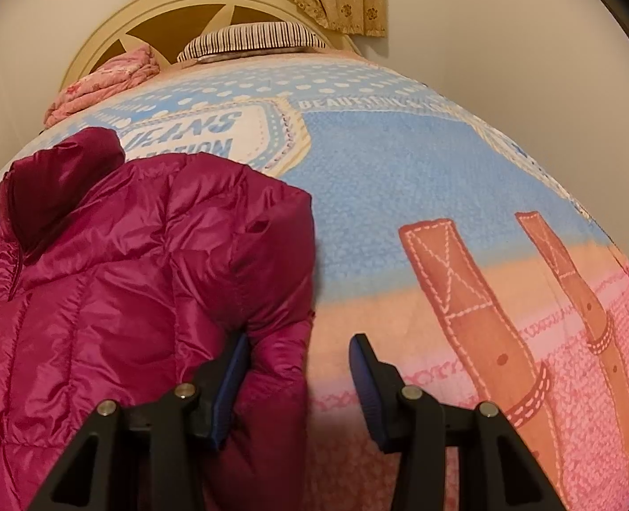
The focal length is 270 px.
Say which is nearer to the lens: the point at column 440, row 224 or the jacket at column 126, row 258.
Answer: It looks like the jacket at column 126, row 258 is nearer.
Range to the point at column 277, row 259?
Answer: It's about 10.2 centimetres away.
hey which is further back, the point at column 348, row 93 or the point at column 215, row 371
Answer: The point at column 348, row 93 is the farther one.
I'd like the distance from the camera to the point at column 486, row 390.
Answer: Approximately 9.6 centimetres.
What's the front-to-back distance from the point at column 128, row 97 to the point at column 445, row 68, relative to the camera?
Answer: I'd say 70.5 centimetres.
How far apart are the point at column 440, row 224 and the jacket at column 126, row 258 in real space, point to point?
Answer: They're about 19.3 centimetres apart.
